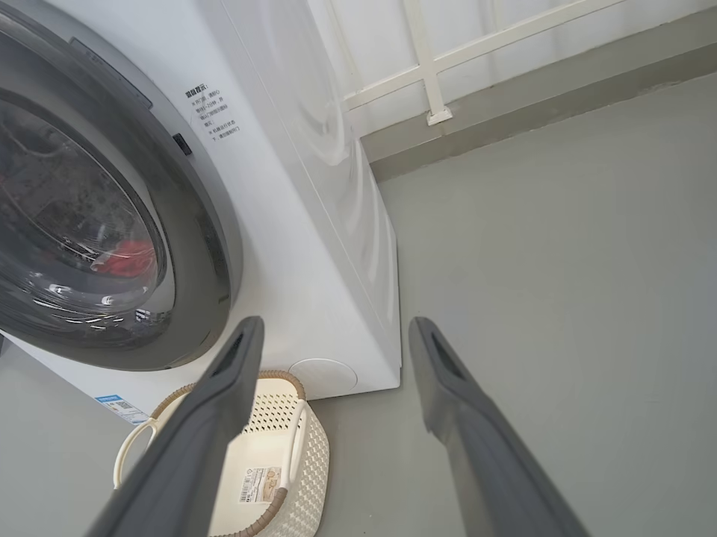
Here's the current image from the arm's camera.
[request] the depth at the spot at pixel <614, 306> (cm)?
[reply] 59.8 centimeters.
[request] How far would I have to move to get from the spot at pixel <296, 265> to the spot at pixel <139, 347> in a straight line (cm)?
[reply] 27.9 centimeters.
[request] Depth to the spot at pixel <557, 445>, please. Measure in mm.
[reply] 469 millimeters.
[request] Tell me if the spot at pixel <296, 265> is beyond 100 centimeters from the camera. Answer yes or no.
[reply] No.
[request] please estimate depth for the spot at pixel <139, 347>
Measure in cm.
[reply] 49.8 centimeters.
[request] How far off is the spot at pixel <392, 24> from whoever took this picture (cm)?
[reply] 116.8 centimeters.
